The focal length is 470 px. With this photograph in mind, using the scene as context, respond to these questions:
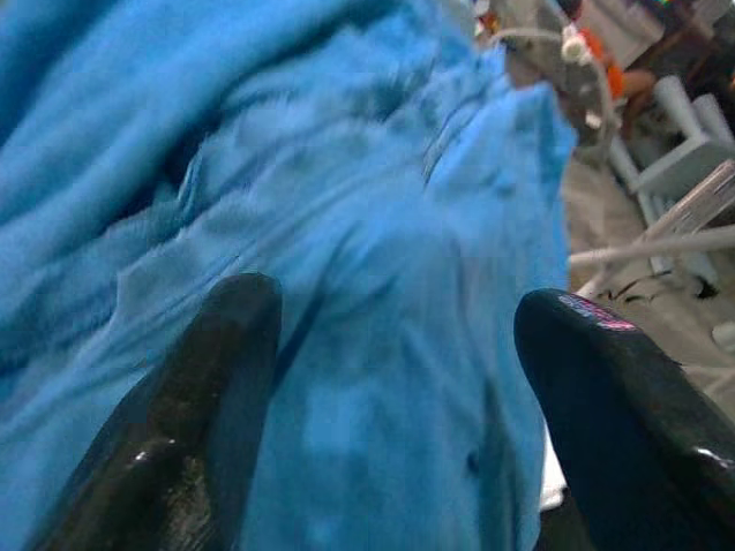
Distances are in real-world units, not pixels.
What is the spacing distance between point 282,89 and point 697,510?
127 millimetres

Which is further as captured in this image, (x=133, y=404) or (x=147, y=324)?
(x=147, y=324)

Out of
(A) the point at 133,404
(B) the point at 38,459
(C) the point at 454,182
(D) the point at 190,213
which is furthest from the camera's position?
(C) the point at 454,182

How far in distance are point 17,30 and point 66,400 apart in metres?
0.094

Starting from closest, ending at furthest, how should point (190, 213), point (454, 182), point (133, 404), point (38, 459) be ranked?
point (133, 404) < point (38, 459) < point (190, 213) < point (454, 182)

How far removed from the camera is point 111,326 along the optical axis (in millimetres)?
100

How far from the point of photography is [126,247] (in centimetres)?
10.8

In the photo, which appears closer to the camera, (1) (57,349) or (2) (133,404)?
(2) (133,404)

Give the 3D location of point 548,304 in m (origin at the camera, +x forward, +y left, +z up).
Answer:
(0.091, -0.035, -0.006)

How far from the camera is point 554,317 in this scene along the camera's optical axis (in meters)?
0.087

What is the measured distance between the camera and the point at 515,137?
20.2 centimetres

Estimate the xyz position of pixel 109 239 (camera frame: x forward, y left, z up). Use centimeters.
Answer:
(10.8, 5.9, 0.8)

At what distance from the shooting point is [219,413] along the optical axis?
63 millimetres

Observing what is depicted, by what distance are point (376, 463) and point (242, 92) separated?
0.101m

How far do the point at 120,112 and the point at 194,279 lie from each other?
47 mm

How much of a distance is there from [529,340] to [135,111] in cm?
10.7

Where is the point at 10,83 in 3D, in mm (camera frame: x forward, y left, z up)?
(117, 89, 48)

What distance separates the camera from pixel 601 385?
0.230ft

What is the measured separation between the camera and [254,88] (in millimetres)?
128

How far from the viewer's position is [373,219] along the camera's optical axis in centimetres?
12.3

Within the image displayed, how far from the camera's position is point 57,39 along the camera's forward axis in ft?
0.397

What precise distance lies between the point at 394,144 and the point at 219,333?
0.097 metres
